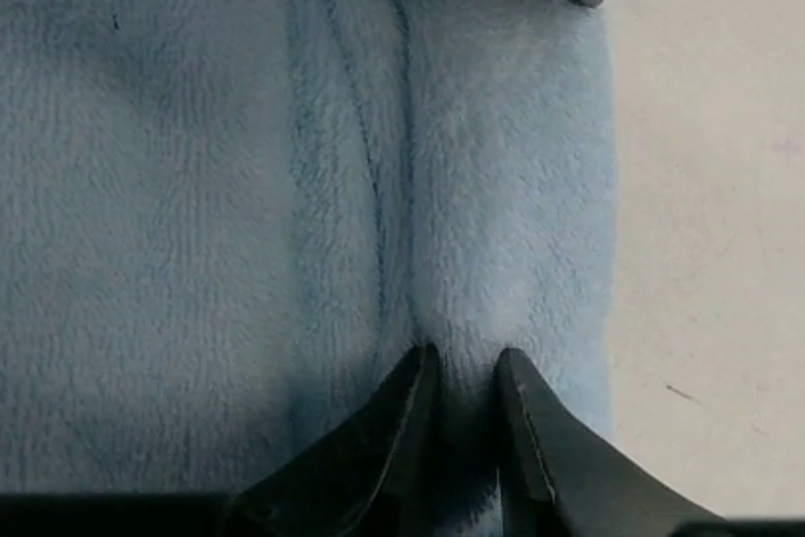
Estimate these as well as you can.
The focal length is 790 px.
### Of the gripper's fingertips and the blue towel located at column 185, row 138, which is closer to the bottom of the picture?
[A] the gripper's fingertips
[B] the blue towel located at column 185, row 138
A

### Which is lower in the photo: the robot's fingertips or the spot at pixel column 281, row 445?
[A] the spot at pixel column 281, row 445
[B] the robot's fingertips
A

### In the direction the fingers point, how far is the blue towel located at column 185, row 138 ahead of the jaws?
0.03 m.

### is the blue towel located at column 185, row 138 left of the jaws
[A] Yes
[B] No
A

